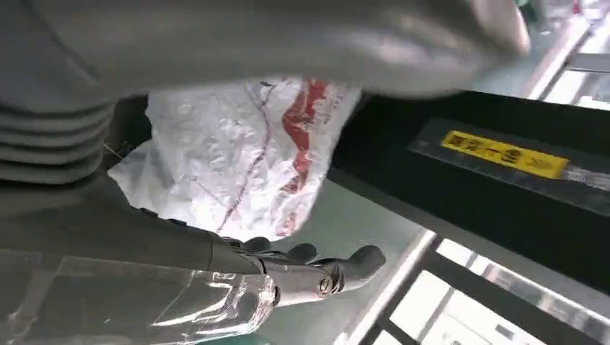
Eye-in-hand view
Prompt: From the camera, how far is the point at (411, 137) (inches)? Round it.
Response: Close to 13 in.

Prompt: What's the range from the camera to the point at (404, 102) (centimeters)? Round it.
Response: It's roughly 36 cm from the lens.

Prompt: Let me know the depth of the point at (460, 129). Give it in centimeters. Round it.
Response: Estimated at 30 cm.

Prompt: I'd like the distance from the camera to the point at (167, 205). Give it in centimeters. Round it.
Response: I'd estimate 26 cm.

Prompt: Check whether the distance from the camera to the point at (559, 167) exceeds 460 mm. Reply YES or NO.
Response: NO

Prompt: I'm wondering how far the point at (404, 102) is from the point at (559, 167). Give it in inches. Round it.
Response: Straight line: 6 in.

